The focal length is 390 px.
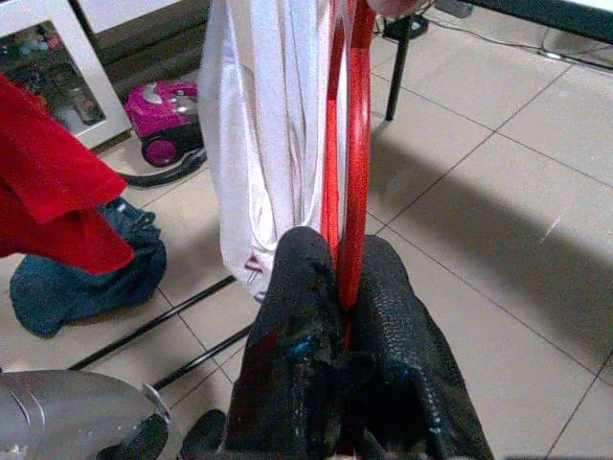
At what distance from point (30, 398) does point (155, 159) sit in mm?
988

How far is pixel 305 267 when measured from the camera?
0.229ft

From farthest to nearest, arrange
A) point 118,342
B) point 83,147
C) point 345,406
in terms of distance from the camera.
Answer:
point 118,342 → point 83,147 → point 345,406

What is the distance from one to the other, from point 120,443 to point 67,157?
29.3 cm

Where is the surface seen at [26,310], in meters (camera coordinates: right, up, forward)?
(-0.668, -0.190, 0.931)

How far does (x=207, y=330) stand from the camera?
86.8 centimetres

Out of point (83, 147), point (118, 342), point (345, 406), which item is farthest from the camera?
point (118, 342)

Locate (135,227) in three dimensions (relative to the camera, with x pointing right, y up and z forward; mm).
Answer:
(-451, 10, 1030)

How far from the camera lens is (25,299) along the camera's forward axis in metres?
0.942

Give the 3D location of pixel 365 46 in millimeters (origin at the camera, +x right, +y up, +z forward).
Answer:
(10, 30, 63)

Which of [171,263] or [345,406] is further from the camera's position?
[171,263]

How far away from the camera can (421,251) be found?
0.958 meters

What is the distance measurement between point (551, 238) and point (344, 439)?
3.543ft

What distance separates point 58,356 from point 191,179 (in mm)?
568

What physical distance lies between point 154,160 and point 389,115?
0.758 meters

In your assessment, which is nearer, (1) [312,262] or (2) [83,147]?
(1) [312,262]

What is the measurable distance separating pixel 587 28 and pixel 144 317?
3.040 ft

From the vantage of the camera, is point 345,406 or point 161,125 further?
point 161,125

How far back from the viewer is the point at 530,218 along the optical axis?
99.4cm

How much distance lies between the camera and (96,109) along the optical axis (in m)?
1.240

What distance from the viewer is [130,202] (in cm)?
114.0

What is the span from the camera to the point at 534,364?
79.8 centimetres

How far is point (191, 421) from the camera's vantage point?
29.87 inches
